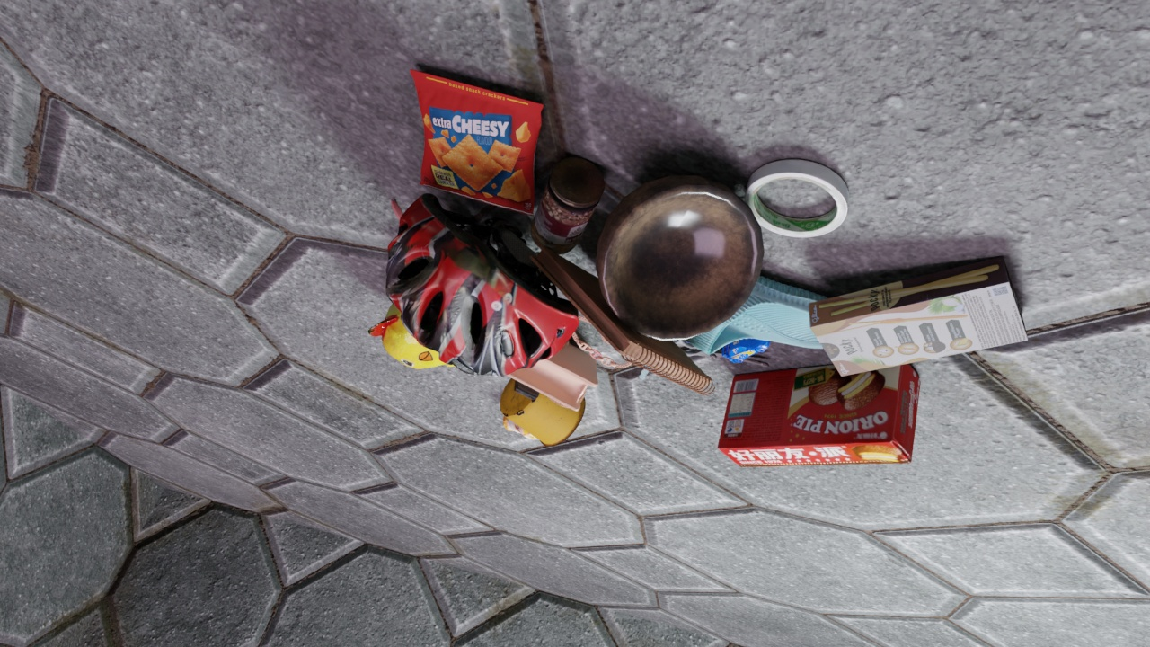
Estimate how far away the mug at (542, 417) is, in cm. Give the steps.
Opposite edges: (499, 398), (580, 422)
Physical size ≈ 13.0 cm
Size in the image = √((580 - 499)² + (422 - 398)²) = 84 px
Focal length ≈ 820 px
Distance = focal length · physical size / size in the image = 820 · 13.0 / 84 = 126.9 cm
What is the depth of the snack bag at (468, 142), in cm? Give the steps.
Opposite edges: (410, 73), (543, 109)
Physical size ≈ 13.7 cm
Size in the image = √((543 - 410)² + (109 - 73)²) = 138 px
Distance = focal length · physical size / size in the image = 820 · 13.7 / 138 = 81.4 cm
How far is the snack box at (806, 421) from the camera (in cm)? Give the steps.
Opposite edges: (724, 418), (917, 412)
Physical size ≈ 24.1 cm
Size in the image = √((917 - 724)² + (418 - 412)²) = 193 px
Distance = focal length · physical size / size in the image = 820 · 24.1 / 193 = 102.4 cm
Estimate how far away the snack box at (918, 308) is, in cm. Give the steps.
Opposite edges: (820, 344), (1015, 296)
Physical size ≈ 20.5 cm
Size in the image = √((1015 - 820)² + (344 - 296)²) = 201 px
Distance = focal length · physical size / size in the image = 820 · 20.5 / 201 = 83.6 cm
